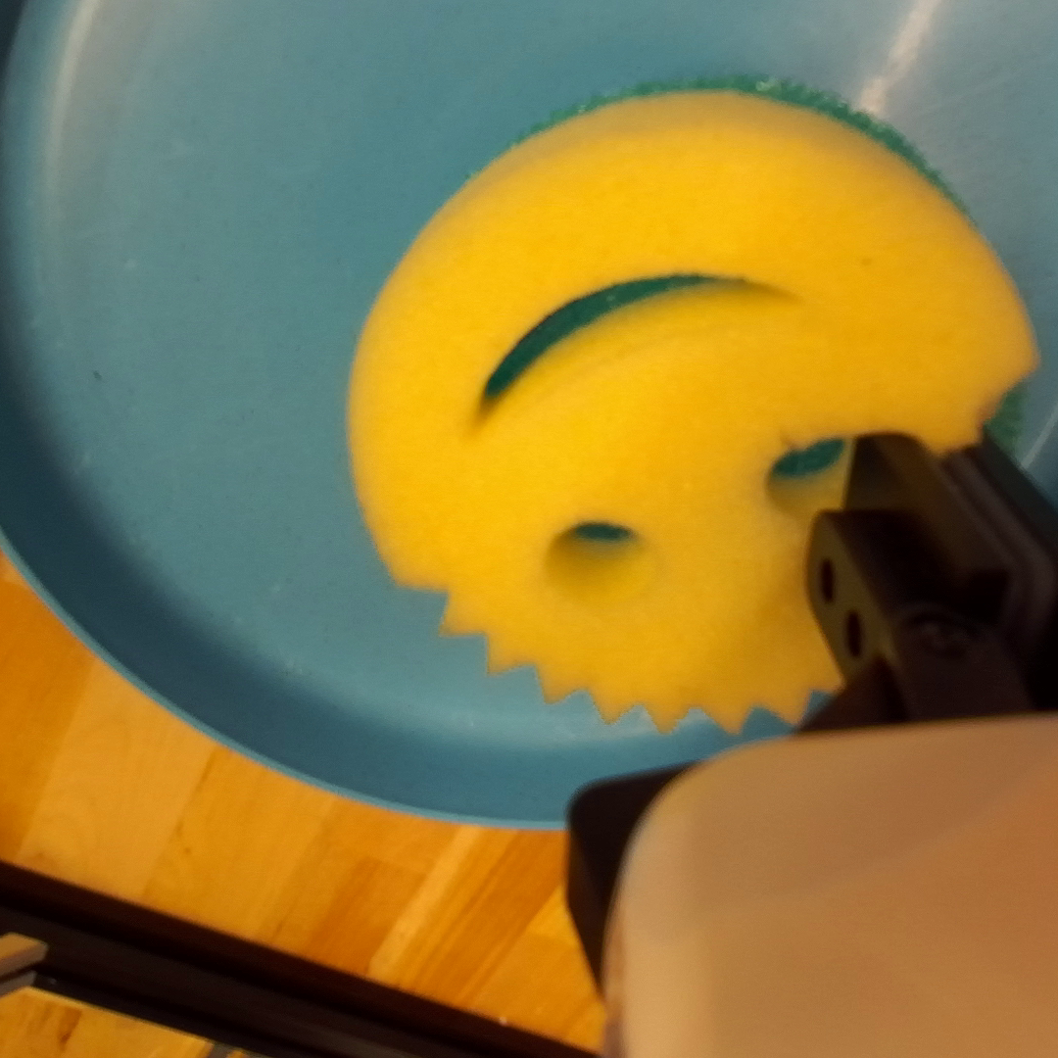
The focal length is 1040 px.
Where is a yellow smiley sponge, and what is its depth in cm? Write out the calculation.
Location: (700, 295)
Edges: (496, 668), (836, 120)
Size in pixels = sqrt((836 - 496)^2 + (668 - 120)^2) = 645 px
Actual size: about 9.4 cm
Depth = focal length * actual size / size in pixels = 1040 * 9.4 / 645 = 15.2 cm
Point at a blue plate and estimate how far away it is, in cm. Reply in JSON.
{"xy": [171, 167], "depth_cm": 19.9}
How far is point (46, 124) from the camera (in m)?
0.193
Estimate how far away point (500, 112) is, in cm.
19.5
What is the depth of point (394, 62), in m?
0.191
